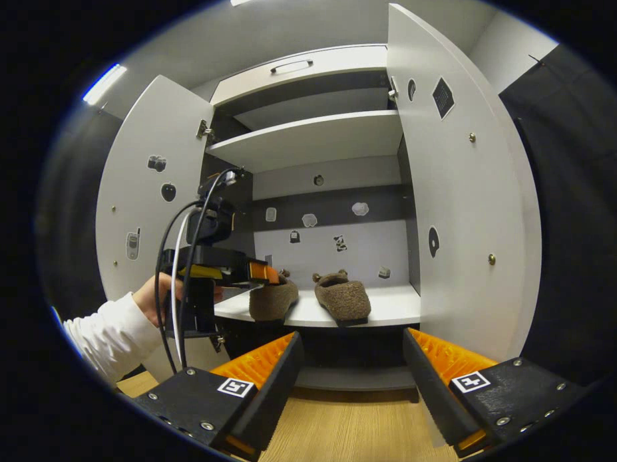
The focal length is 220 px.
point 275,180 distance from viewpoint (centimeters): 71
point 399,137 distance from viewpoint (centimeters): 46
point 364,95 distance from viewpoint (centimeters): 47
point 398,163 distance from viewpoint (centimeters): 60
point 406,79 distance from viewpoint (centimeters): 22
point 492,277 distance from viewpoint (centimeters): 9
